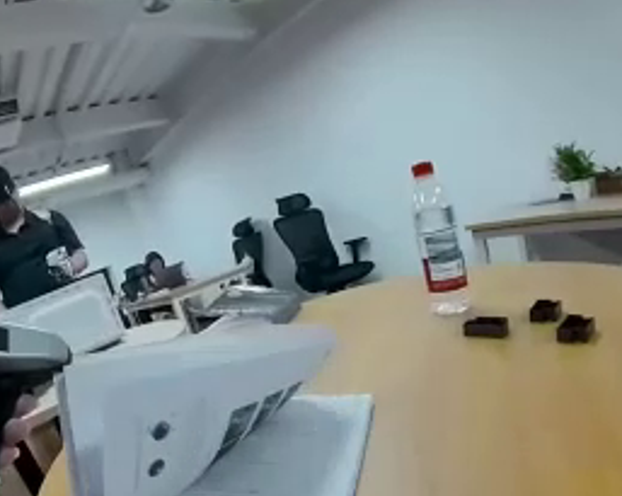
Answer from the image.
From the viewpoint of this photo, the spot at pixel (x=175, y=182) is 4.8 meters away.
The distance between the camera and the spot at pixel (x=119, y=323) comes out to 1.1 meters.
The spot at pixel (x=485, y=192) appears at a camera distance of 2.7 meters.
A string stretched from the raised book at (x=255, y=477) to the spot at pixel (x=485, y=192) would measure 2.8 meters.
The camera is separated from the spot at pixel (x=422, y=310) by 0.7 meters.
